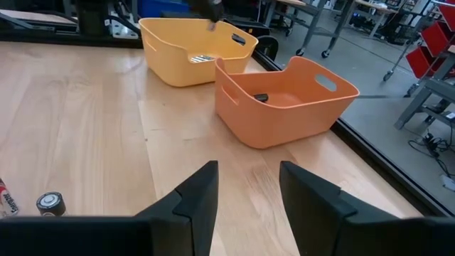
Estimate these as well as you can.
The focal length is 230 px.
<question>If grasping right here misses the small battery seen at 51,206, should the retry be further to the left or right in the camera view?</question>
<answer>left</answer>
<question>Compared with the spot now at the image centre, does the small battery seen at 51,206 slip out of the picture later or earlier when the camera turns right?</question>
<answer>earlier</answer>
<question>Which way should the camera turn, right or left, for the orange bin seen at 299,113 to still be visible after whatever is at the centre of the current view has left the frame?</question>
<answer>right</answer>
